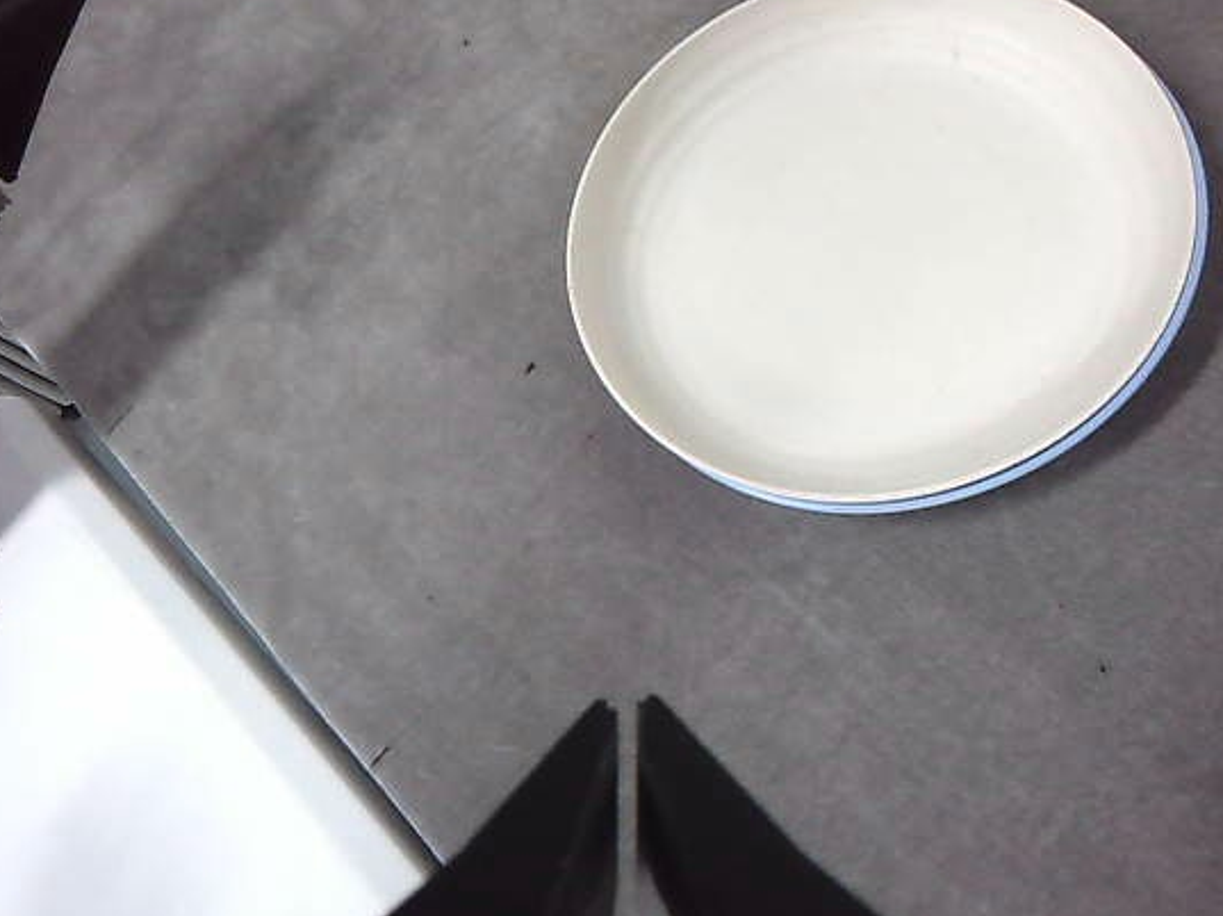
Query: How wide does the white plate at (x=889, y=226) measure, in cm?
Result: 20.0 centimeters
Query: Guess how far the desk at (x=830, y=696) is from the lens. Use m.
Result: 0.327 meters
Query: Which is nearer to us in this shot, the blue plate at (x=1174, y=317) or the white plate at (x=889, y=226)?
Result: the blue plate
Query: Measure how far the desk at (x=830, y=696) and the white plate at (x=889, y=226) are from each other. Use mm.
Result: 167 millimeters
